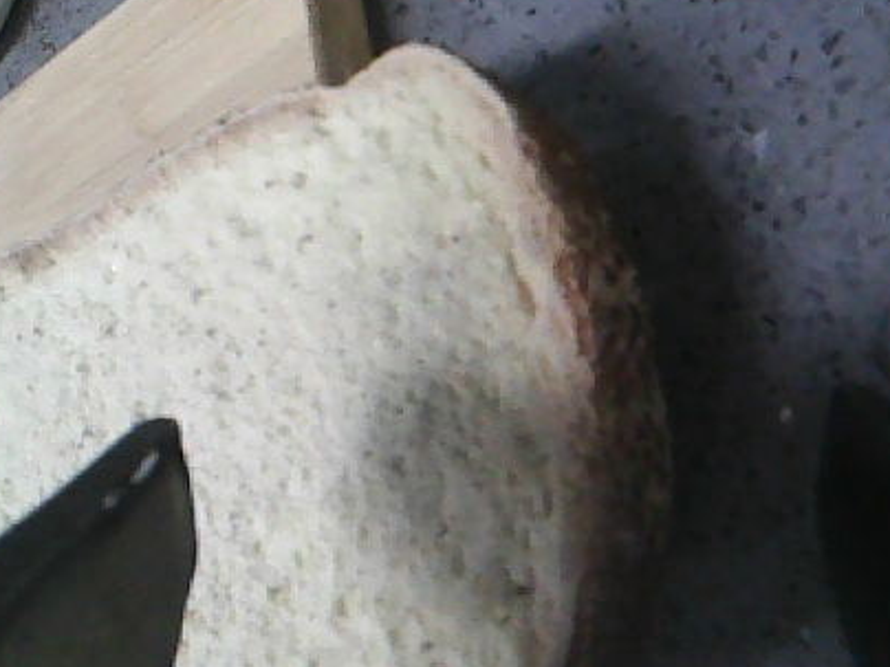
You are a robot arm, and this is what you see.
Input: you're the gripper. is the bread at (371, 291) less than 1.7 centimetres from your fingertips? Answer yes or no.
Output: No
